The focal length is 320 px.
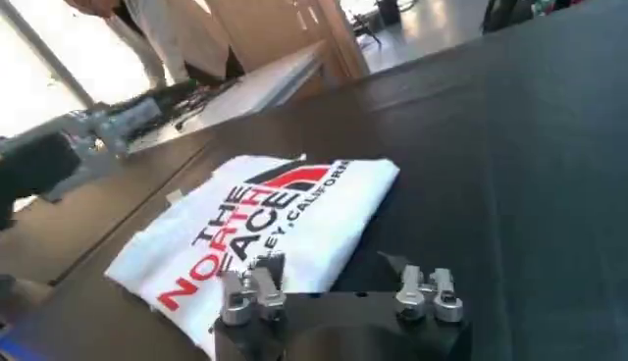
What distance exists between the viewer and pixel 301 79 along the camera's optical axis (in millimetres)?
1081

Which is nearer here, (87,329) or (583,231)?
(583,231)

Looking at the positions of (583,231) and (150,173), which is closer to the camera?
(583,231)

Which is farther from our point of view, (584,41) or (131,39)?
(131,39)

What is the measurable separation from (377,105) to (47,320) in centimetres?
55.1

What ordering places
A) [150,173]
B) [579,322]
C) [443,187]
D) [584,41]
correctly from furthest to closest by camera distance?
[150,173] → [584,41] → [443,187] → [579,322]

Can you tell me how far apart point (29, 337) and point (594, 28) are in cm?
79.3

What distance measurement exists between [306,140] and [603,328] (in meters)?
0.423

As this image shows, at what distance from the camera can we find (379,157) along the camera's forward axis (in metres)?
0.373

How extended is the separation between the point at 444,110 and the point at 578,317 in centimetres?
28.7

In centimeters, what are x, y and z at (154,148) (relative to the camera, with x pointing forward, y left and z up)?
(105.6, 53.7, 12.0)

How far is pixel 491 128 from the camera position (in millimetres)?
321

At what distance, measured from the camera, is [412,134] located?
38.0cm

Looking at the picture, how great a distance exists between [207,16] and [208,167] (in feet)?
4.140

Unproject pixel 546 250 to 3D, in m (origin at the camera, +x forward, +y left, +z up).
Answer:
(0.193, -0.140, -0.040)

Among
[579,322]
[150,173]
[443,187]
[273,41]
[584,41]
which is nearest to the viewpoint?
[579,322]

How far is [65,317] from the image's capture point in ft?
1.324

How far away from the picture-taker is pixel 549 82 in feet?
1.107

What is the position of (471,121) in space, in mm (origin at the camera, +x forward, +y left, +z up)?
(349, -170, 70)

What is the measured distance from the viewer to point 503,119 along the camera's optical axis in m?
0.323

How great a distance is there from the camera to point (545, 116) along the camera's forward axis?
0.297 metres

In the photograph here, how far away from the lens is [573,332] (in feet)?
0.497

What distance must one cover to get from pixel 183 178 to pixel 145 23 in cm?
120.3
